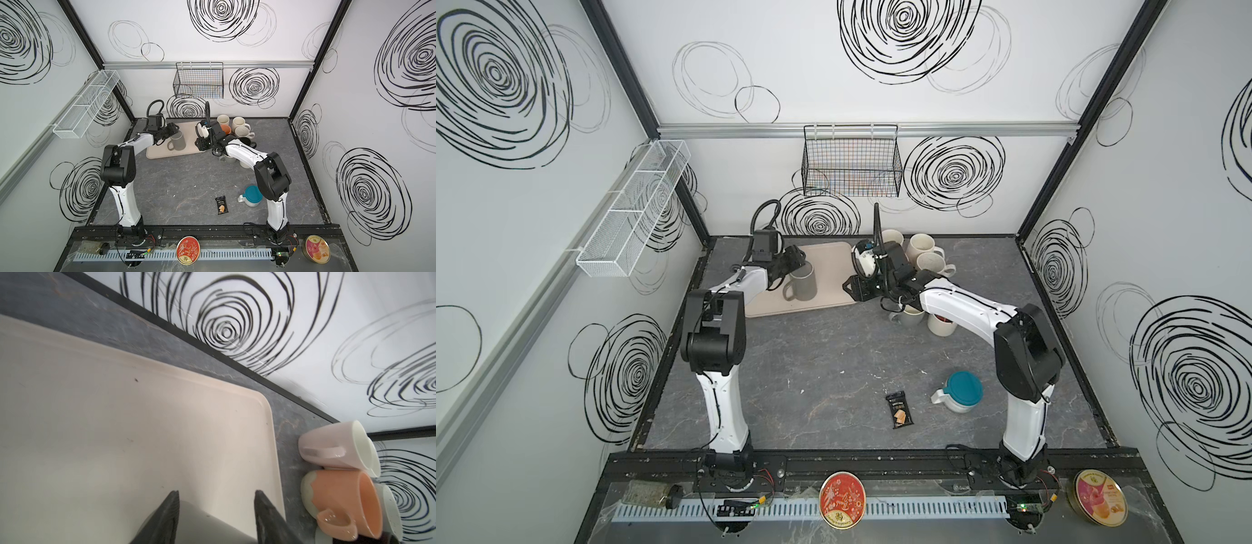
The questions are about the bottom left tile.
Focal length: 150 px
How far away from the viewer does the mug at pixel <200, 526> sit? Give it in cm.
About 17.5 cm from the camera.
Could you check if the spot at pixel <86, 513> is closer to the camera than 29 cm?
yep
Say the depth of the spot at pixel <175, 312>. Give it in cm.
24.2 cm, roughly.
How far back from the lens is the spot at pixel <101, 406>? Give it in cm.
Depth: 15.3 cm.
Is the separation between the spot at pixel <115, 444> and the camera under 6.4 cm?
nope
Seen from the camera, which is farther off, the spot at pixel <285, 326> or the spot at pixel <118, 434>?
The more distant is the spot at pixel <285, 326>.
